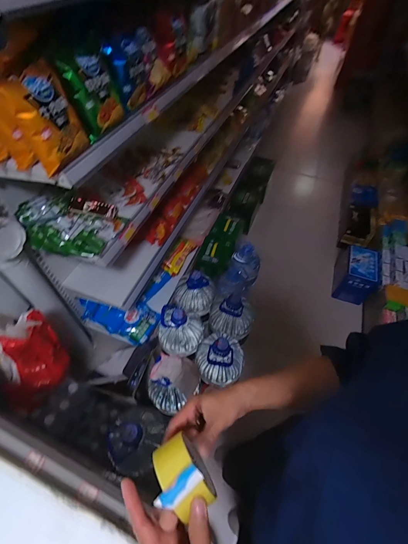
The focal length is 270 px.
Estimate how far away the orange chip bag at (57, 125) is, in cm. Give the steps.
Opposite edges: (23, 71), (71, 163)
Actual span ≈ 22.4 cm
Apparent span = sqrt((71 - 23)^2 + (163 - 71)^2) = 104 px
Depth = focal length * actual span / apparent span = 270 * 22.4 / 104 = 58.2 cm
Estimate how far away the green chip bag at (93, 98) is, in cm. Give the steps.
Opposite edges: (60, 53), (100, 138)
Actual span ≈ 23.1 cm
Apparent span = sqrt((100 - 60)^2 + (138 - 53)^2) = 94 px
Depth = focal length * actual span / apparent span = 270 * 23.1 / 94 = 66.4 cm
